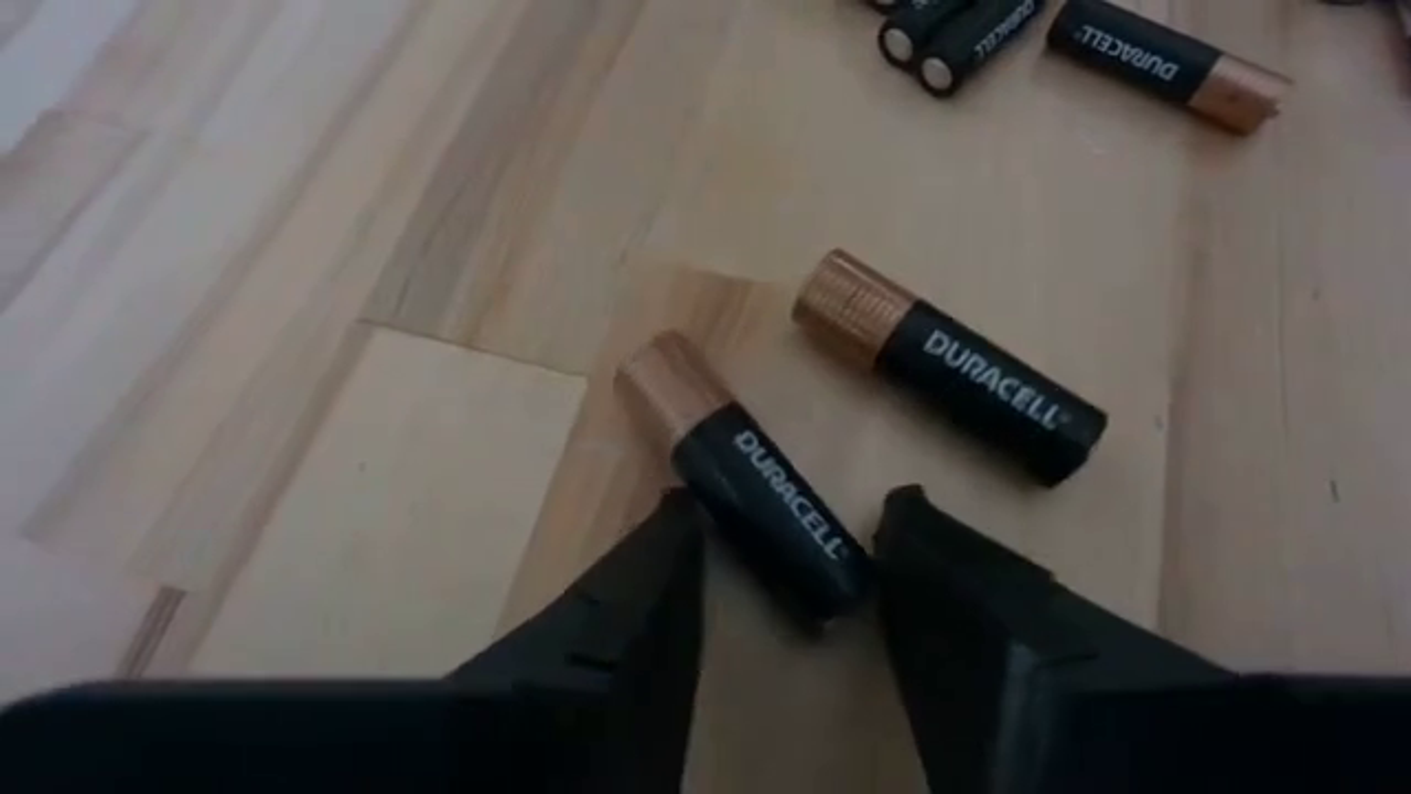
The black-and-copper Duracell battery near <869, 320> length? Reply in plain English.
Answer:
About 4.5 centimeters.
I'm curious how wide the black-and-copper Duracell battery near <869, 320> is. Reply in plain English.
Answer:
It's about 1.1 centimeters across.
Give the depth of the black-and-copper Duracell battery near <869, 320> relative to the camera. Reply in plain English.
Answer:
About 10.2 centimeters from the camera.
